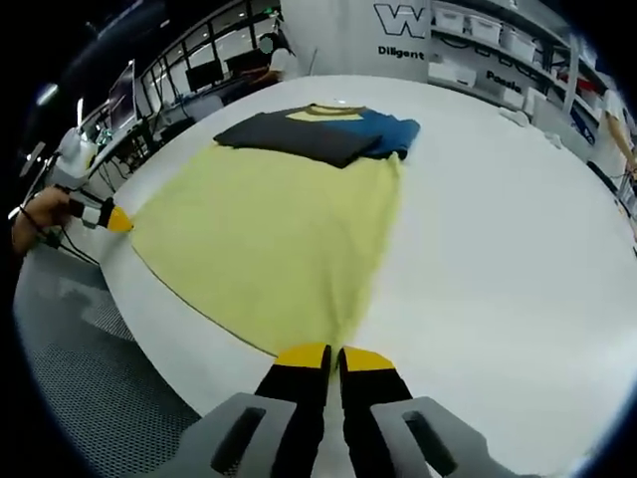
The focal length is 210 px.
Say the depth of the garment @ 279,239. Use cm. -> Estimated at 17.1 centimetres.
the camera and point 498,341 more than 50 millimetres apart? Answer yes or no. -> yes
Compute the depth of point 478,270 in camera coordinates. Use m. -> I'd estimate 0.139 metres.
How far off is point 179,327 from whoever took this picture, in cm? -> 12.9 centimetres from the camera.
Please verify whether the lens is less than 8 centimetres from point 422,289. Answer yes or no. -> no
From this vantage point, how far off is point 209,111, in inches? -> The camera is 62.1 inches from point 209,111.
